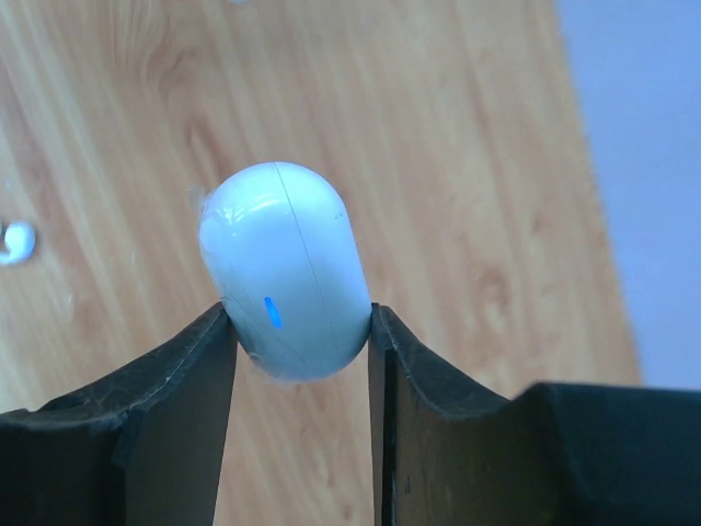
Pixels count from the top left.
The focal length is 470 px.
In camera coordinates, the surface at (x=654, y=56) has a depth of 15 inches.
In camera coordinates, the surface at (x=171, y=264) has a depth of 11 inches.
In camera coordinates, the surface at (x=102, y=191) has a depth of 10 inches.
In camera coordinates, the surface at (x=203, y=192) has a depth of 11 inches.
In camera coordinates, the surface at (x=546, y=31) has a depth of 17 inches.
